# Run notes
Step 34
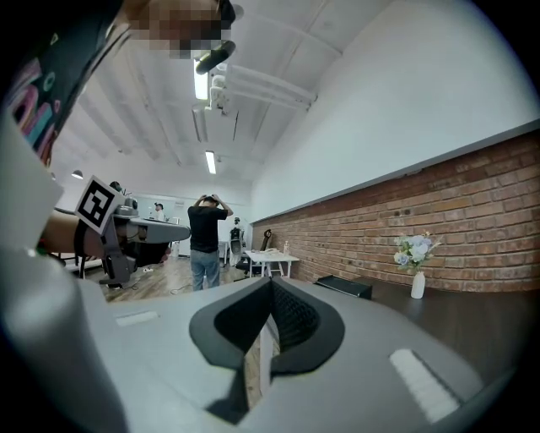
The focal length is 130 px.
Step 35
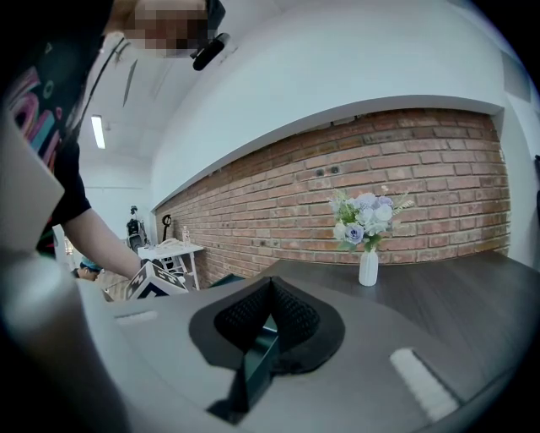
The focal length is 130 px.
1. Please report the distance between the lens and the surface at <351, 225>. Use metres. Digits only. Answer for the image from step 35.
0.25
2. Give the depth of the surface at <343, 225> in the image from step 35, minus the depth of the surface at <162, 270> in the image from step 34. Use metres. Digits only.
-2.00
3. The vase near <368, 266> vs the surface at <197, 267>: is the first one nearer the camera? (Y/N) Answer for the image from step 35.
Y
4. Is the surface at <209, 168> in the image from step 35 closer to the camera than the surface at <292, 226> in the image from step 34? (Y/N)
Y
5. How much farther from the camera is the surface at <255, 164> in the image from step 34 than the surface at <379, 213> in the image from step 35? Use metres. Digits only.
3.32
